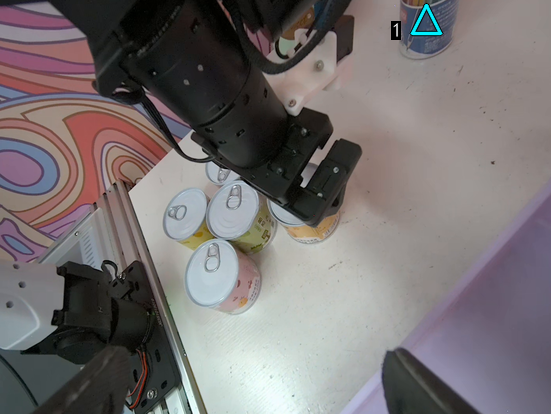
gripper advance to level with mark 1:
13 inches.
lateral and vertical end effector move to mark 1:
8 inches right and 6 inches up.
